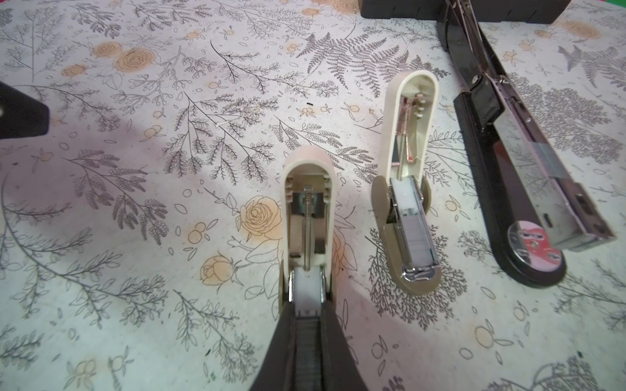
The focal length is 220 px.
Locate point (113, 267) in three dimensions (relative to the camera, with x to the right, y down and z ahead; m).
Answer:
(-0.115, 0.043, 0.129)

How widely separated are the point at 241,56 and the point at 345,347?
10.13 inches

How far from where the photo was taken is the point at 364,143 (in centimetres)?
17.8

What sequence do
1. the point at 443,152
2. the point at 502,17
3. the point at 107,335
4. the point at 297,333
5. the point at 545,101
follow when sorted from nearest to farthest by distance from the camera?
1. the point at 297,333
2. the point at 107,335
3. the point at 443,152
4. the point at 545,101
5. the point at 502,17

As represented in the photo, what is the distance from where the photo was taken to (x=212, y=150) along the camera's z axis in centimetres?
17.2

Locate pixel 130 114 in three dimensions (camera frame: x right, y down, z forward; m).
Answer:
(-0.155, -0.061, 0.190)

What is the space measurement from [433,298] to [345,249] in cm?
5.4

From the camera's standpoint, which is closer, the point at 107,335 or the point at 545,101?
the point at 107,335

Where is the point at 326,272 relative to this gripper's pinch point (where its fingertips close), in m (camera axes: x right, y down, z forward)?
(0.009, -0.016, 0.002)

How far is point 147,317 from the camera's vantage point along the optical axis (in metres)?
0.117

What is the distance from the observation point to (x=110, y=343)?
0.112m

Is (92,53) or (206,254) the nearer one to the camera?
(206,254)

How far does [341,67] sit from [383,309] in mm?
209

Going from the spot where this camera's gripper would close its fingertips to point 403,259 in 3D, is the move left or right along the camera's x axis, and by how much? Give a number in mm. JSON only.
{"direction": "right", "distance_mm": 54}

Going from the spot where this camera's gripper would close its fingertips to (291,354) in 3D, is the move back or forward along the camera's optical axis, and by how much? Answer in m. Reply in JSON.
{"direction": "back", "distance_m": 0.026}

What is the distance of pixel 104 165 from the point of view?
0.164m

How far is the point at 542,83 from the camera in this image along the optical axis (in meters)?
0.221

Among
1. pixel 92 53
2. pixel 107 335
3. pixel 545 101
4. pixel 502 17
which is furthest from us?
pixel 502 17

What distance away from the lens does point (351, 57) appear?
23.6cm

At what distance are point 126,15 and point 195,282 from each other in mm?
332

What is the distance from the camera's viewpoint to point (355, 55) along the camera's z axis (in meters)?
0.238

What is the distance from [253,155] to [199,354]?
119 mm

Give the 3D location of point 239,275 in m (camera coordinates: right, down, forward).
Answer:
(-0.041, 0.047, 0.128)

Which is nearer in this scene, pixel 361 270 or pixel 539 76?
pixel 361 270

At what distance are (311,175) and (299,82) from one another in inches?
6.44

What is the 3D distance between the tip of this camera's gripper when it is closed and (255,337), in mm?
40

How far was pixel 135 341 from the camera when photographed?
0.112 meters
